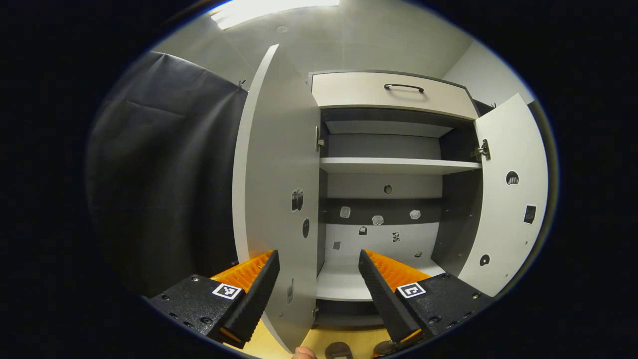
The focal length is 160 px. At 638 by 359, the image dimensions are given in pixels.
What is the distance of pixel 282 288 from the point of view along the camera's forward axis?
173mm

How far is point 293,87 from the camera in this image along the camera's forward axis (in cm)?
20.8

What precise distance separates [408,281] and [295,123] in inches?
10.08

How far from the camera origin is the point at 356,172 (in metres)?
0.599

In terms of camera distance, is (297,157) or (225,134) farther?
(225,134)

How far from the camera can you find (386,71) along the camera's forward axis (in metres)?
0.358

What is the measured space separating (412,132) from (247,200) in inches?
26.51

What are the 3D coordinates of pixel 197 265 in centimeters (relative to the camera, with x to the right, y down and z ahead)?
(-50.2, 39.3, 42.3)

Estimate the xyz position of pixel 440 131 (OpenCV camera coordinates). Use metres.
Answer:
(0.487, -0.229, 0.475)

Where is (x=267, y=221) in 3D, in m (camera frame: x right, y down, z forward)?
(-0.054, 0.047, 0.155)

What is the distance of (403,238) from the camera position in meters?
0.563

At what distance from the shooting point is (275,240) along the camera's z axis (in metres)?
0.171

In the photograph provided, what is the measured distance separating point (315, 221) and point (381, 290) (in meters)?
0.302

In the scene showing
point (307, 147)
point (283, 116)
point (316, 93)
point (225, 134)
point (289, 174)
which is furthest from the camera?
point (225, 134)

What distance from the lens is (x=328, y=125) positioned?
59.0 cm

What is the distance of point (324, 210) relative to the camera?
592 mm

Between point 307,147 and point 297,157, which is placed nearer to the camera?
point 297,157

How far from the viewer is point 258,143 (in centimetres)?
13.8

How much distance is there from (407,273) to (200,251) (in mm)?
719

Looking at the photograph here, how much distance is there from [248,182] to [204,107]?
678 mm

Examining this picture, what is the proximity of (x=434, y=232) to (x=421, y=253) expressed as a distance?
0.118m

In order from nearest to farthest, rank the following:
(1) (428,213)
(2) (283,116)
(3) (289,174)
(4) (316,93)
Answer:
(2) (283,116) → (3) (289,174) → (4) (316,93) → (1) (428,213)

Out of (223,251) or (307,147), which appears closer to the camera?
(307,147)
